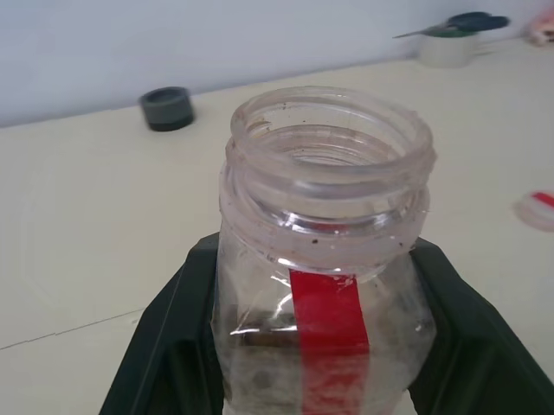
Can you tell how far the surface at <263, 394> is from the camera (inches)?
Its depth is about 2.6 inches.
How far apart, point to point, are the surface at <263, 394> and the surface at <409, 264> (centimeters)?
~3.9 centimeters
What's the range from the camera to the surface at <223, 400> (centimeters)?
It's roughly 6.8 centimeters from the lens.
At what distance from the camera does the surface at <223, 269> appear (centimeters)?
Estimated at 7.0 centimeters.
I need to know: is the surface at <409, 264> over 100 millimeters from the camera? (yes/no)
no
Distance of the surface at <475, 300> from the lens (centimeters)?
Depth: 6.6 centimeters.
